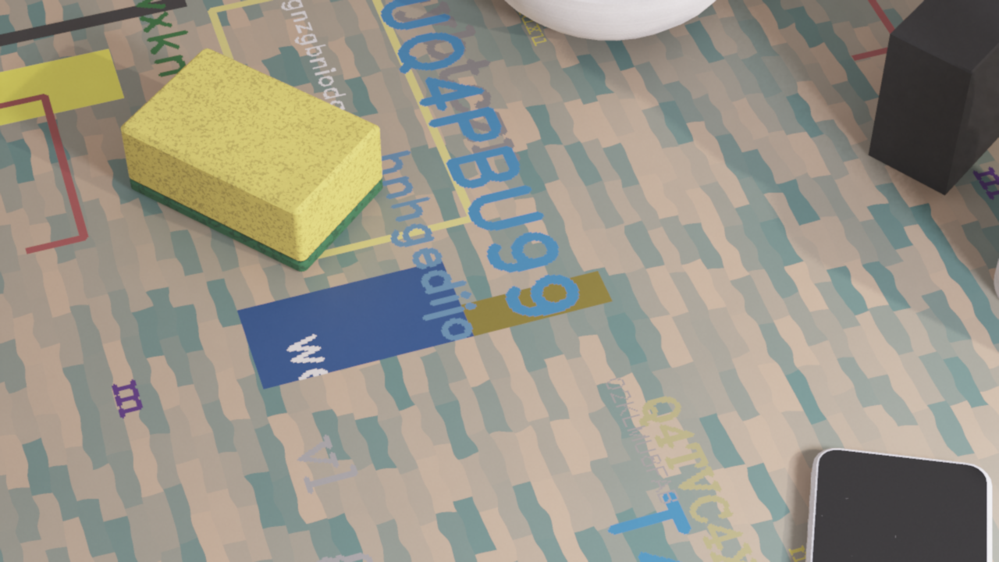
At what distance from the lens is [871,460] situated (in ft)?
2.88

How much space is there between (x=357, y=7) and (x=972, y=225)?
310mm

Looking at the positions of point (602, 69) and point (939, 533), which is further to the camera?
point (602, 69)

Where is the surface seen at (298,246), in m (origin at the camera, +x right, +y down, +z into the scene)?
(-0.085, -0.015, 0.940)

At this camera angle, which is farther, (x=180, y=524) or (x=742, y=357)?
(x=742, y=357)

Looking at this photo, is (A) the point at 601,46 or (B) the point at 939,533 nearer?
(B) the point at 939,533

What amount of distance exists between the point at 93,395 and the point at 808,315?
299mm

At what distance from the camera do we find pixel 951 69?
93.4cm

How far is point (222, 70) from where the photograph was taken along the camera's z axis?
3.216 ft

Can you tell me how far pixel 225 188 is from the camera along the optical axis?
94.1 cm

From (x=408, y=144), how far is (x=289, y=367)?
0.14 m

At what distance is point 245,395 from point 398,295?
8.1 centimetres

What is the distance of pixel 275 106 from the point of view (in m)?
0.96

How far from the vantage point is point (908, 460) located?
87.7 cm

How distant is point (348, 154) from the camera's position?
0.95m

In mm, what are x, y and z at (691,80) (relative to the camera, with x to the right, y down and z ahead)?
(89, -93, 1033)

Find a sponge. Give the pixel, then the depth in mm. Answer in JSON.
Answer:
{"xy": [254, 158], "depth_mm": 944}

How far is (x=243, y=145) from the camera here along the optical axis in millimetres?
949
